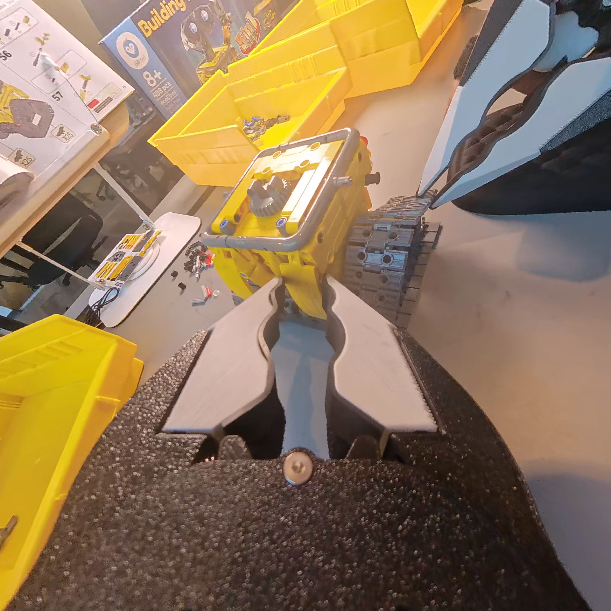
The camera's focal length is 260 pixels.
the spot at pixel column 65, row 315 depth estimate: 49 cm
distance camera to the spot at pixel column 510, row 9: 13 cm
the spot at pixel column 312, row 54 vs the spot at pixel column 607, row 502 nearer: the spot at pixel column 607, row 502
